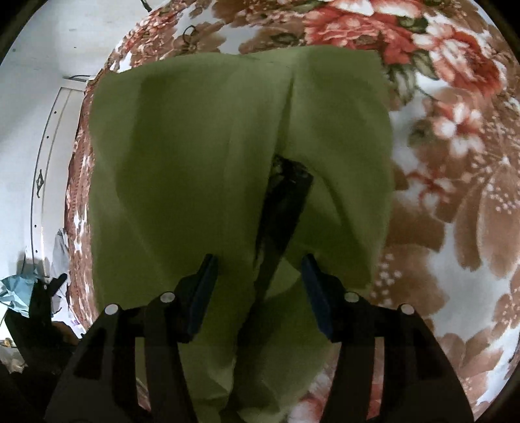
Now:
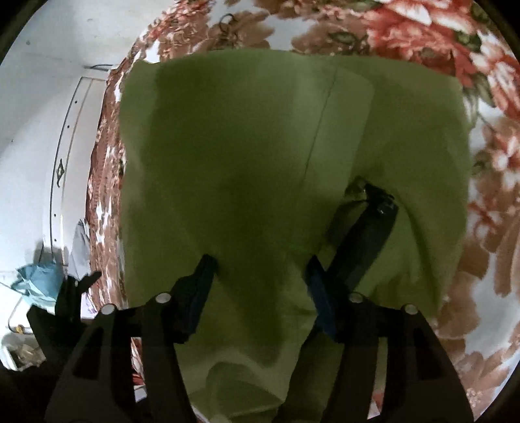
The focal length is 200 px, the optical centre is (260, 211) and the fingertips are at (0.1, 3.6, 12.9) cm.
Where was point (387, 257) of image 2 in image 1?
[310, 231]
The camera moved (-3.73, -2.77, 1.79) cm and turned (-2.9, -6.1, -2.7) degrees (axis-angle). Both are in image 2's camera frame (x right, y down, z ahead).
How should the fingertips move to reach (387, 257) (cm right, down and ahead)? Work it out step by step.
In image 1: (310, 231)
Lens distortion: too large to triangulate
Estimated depth ≈ 11.6 cm
Right of the camera ≈ 8.9 cm
Down from the camera ≈ 3.2 cm
From the fingertips = (right, down, depth) - fingertips = (8.9, 3.2, 11.6) - (0.1, 3.6, 12.9) = (8.8, -0.4, -1.3) cm
Is that point where the fingertips would close? no
